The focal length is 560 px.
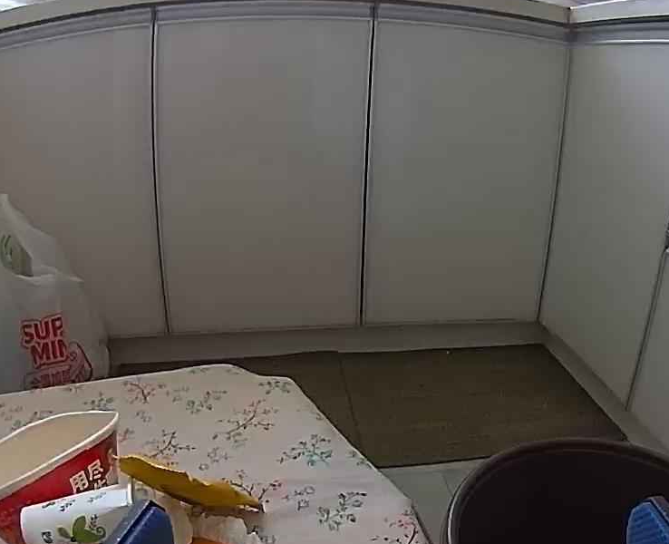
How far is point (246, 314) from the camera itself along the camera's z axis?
1159 millimetres

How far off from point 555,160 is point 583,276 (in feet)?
0.850

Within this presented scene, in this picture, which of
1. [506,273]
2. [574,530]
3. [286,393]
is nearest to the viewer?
[574,530]

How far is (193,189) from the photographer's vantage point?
1057mm

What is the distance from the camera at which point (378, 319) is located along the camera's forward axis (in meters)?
1.193

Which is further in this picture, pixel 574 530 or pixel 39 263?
pixel 39 263

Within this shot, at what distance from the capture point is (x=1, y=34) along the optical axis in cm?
90.5

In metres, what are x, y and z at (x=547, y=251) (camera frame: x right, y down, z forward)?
(0.467, -0.053, 1.174)

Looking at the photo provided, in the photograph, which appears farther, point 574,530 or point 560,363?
point 560,363

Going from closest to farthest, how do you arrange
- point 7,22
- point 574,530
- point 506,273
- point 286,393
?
1. point 574,530
2. point 286,393
3. point 7,22
4. point 506,273

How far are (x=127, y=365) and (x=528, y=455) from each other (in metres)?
0.952

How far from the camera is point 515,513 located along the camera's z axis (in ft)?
1.459

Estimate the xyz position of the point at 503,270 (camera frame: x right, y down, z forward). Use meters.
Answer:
(0.365, -0.007, 1.180)

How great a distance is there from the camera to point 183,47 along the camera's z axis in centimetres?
97.0

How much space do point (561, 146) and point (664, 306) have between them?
46.3 cm

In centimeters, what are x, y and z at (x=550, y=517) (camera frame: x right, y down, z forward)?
(20.0, 22.7, 45.8)

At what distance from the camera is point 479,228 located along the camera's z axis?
3.751ft

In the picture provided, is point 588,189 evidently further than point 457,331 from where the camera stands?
No

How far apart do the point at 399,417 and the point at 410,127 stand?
556 millimetres

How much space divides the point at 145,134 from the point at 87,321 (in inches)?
14.61

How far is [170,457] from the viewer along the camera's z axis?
49.1 cm

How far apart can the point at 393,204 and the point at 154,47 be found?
0.566m

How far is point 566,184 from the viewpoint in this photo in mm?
1089
